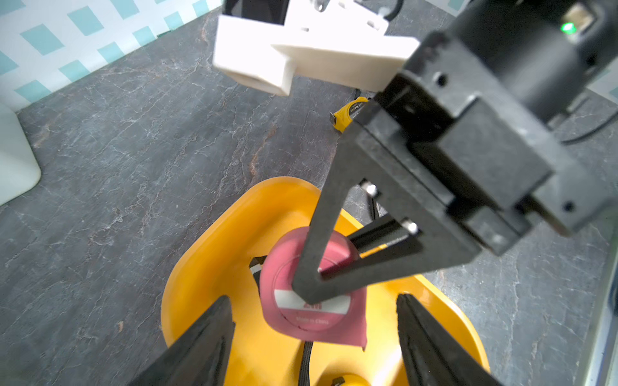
Question: Before grasping, in my camera's picture, do I need to go up or down to point straight at the tape measure at pixel (342, 118)?
Answer: up

Question: what's the forward distance to the tape measure at pixel (342, 118) from the fingertips along the tool axis
Answer in m. Just the number.
Answer: 0.241

Question: How far is the tape measure at pixel (342, 118) laterally from where the fingertips are, in m? Just the number. Count right as positive.
Answer: +0.042

